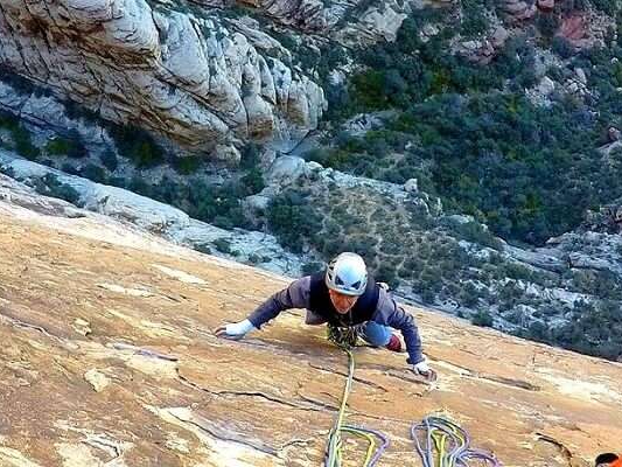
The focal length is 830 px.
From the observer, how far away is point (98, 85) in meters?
22.4

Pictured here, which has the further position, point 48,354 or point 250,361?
point 250,361

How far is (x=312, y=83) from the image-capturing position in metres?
25.9

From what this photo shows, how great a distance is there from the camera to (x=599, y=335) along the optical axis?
18.3 meters

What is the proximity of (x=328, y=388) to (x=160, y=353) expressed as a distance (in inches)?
37.5

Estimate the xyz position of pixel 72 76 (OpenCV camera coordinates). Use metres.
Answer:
(-6.45, -4.25, 22.43)

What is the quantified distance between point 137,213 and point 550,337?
369 inches

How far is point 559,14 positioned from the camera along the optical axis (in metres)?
32.8

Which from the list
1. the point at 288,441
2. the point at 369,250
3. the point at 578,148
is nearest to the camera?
the point at 288,441

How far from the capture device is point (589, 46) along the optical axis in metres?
33.0

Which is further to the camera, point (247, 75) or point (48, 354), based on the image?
point (247, 75)

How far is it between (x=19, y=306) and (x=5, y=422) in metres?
1.17

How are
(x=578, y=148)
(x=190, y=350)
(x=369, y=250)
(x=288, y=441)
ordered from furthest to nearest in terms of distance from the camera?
(x=578, y=148), (x=369, y=250), (x=190, y=350), (x=288, y=441)

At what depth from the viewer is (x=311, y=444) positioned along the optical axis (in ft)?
12.9

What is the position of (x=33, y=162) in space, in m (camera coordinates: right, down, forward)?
(-7.06, -1.79, 21.03)

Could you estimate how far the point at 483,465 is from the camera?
4090mm

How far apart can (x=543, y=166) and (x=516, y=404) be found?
901 inches

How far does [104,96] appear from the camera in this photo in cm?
2263

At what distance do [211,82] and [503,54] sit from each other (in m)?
13.3

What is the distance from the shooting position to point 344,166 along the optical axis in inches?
963

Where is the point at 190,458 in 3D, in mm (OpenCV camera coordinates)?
(-508, 950, 3515)

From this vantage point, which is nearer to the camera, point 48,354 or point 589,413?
point 48,354

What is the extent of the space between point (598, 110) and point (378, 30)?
8.60m
